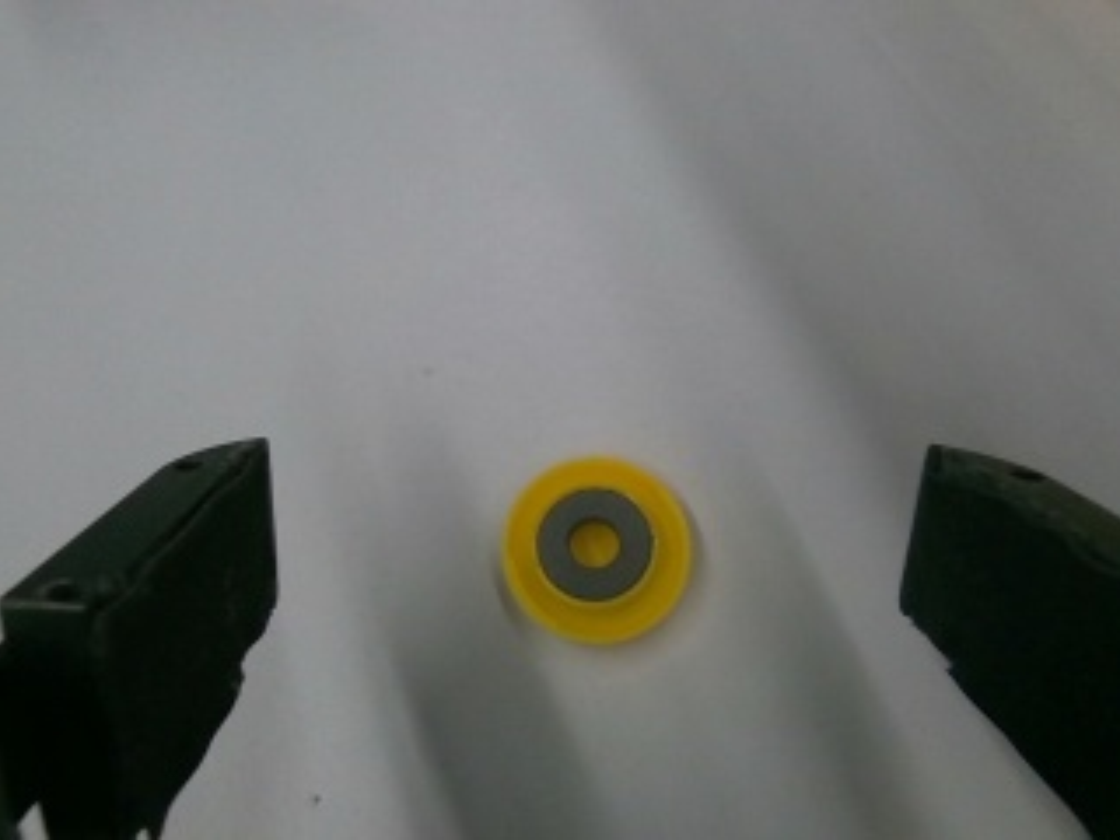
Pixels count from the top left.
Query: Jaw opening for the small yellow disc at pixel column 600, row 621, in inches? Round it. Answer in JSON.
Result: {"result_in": 1}
